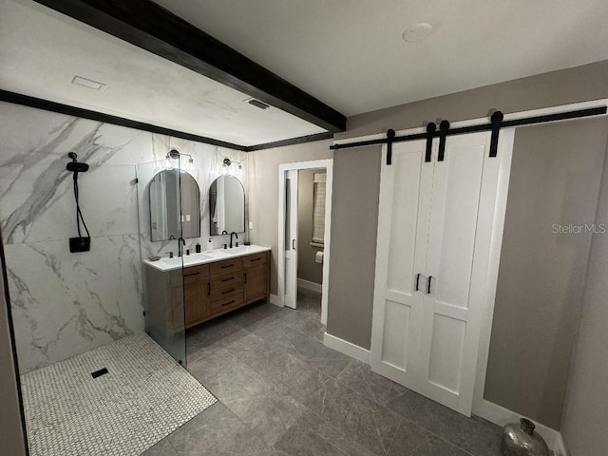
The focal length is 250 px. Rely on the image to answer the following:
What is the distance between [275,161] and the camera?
144 inches

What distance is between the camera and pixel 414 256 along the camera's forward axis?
2.14m

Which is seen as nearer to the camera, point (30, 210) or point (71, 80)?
point (71, 80)

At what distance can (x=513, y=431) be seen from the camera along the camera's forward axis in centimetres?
160

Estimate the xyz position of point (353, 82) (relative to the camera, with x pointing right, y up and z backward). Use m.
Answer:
(0.37, 1.08, -1.82)

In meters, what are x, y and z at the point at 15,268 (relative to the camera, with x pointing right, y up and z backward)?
(-2.56, -0.36, -2.18)

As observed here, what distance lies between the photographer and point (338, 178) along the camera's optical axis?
259 cm

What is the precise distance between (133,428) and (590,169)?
352 centimetres

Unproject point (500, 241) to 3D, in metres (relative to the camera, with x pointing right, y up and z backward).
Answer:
(1.44, -0.10, -1.80)

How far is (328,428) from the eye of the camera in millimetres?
1808

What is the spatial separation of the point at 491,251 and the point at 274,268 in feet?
9.14

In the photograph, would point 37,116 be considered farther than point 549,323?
Yes

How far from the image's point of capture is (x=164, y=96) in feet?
6.82

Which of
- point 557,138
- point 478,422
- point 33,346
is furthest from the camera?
point 33,346

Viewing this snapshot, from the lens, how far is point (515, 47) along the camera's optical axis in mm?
1390

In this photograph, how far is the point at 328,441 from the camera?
1.72 meters

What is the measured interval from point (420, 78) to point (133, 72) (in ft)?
6.62

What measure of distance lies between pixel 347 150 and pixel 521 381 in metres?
2.34

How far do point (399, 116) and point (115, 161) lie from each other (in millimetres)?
2958

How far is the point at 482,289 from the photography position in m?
1.86

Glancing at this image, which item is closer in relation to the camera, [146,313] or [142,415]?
[142,415]

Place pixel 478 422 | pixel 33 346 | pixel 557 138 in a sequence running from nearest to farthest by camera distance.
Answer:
pixel 557 138 → pixel 478 422 → pixel 33 346

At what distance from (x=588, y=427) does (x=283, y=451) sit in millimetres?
1773
